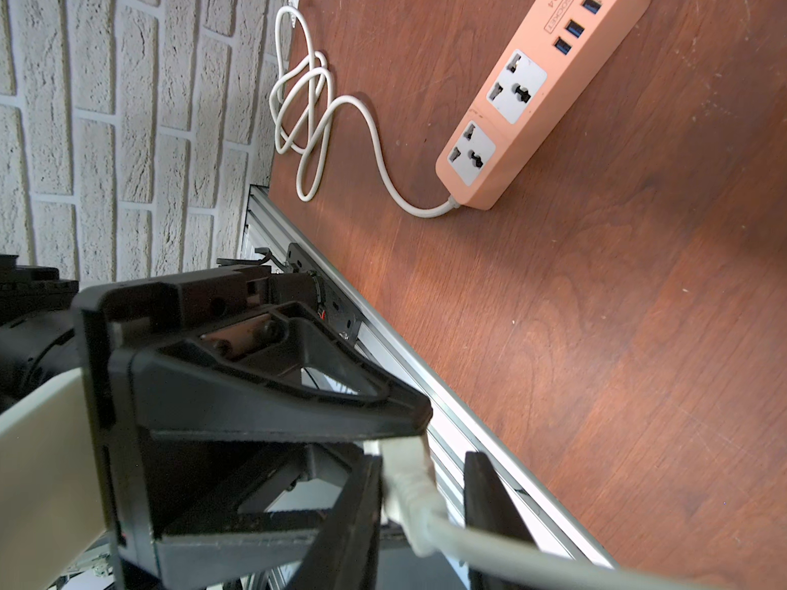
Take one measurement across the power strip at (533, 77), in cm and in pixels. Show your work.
Actual span: about 5.5 cm
Opposite edges: (503, 54), (570, 106)
Span in pixels = sqrt((570 - 503)^2 + (106 - 54)^2) = 85 px
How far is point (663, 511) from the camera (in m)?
0.201
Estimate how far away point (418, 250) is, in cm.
33.4
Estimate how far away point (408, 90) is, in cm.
33.3
